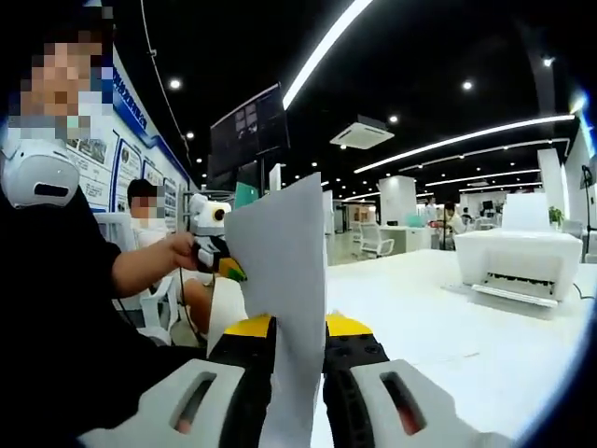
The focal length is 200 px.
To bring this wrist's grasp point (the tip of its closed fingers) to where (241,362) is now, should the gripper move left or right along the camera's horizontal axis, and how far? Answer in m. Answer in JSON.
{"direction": "left", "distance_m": 0.033}

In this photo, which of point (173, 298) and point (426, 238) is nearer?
point (173, 298)

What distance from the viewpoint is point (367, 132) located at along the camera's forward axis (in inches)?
119.20

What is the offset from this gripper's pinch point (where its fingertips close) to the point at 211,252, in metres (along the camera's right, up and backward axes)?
(-0.152, 0.014, -0.169)

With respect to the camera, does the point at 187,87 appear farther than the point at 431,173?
No

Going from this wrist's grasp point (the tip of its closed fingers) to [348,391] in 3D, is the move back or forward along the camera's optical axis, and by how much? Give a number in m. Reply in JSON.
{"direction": "back", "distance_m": 0.083}

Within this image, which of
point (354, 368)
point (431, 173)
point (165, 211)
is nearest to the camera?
point (354, 368)

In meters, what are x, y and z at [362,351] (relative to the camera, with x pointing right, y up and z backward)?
(0.027, -0.052, -0.067)

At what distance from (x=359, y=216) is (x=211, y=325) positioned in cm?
529.1

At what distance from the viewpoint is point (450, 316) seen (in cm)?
26.8

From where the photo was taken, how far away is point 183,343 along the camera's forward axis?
113.2 centimetres

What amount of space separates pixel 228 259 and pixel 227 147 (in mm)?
939

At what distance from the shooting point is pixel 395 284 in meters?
0.516

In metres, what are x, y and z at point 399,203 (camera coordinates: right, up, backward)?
(2.882, 0.673, -4.997)

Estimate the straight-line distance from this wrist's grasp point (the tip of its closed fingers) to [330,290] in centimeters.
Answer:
41.3

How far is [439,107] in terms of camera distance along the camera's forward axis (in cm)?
223.6

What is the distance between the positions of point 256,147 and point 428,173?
5885mm

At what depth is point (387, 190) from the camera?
5089 millimetres

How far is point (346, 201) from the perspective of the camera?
521.2cm

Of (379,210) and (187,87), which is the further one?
(379,210)

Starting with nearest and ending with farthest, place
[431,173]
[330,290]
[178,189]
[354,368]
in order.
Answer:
[354,368] → [330,290] → [178,189] → [431,173]

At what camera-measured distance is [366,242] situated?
3.577 metres

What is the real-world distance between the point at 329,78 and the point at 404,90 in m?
1.167

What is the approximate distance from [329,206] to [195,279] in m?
2.043

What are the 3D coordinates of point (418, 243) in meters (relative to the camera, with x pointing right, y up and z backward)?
(2.275, -0.307, -3.197)

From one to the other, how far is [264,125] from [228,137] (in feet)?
0.966

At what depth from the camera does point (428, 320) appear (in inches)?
10.97
